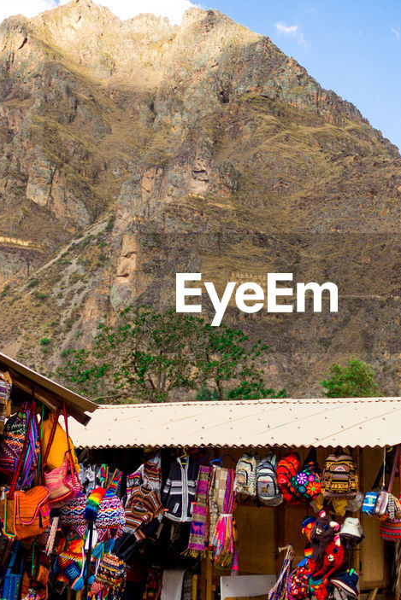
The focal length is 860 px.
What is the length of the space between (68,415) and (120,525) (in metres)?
0.96

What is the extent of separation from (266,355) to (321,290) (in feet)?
30.5

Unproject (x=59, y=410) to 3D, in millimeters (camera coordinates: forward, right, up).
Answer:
(5982, -962, -756)

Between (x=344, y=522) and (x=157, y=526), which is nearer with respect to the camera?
(x=344, y=522)

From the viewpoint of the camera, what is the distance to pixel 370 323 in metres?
70.2

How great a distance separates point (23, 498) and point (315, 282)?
236 ft

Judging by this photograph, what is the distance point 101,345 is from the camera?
42607mm

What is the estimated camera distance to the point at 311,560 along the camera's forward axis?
8.99 meters

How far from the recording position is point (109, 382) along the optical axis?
58567 mm

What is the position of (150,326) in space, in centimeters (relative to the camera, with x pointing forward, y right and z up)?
(4379, -248, -134)

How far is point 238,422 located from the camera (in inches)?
441

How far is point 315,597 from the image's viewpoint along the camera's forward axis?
29.8ft

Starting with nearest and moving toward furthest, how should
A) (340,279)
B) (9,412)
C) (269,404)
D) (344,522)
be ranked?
1. (9,412)
2. (344,522)
3. (269,404)
4. (340,279)

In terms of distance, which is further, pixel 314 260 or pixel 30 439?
pixel 314 260

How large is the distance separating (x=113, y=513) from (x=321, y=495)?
10.8ft

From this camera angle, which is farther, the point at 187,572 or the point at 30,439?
the point at 187,572

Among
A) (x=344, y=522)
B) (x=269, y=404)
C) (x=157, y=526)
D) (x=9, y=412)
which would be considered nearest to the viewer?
(x=9, y=412)

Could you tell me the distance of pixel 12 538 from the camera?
5.42m

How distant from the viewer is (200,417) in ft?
39.2

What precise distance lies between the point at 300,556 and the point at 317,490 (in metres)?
2.29

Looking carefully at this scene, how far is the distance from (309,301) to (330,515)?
66676 mm

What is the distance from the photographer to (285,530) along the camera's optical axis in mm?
11178

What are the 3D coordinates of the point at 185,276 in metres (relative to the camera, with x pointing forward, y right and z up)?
(78.28, -1.29, 2.07)
